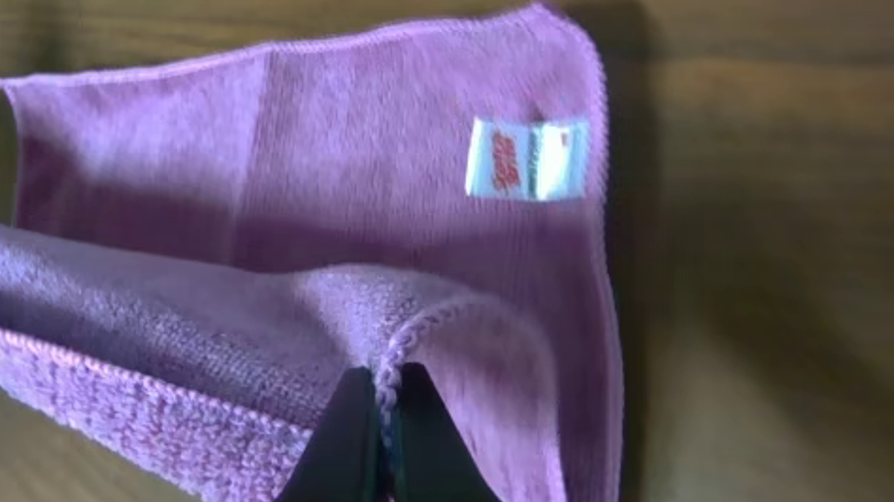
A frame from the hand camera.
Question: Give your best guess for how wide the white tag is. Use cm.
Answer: Around 2.3cm across.

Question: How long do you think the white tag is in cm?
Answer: 3.5cm.

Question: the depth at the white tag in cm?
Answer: Looks like 17.7cm.

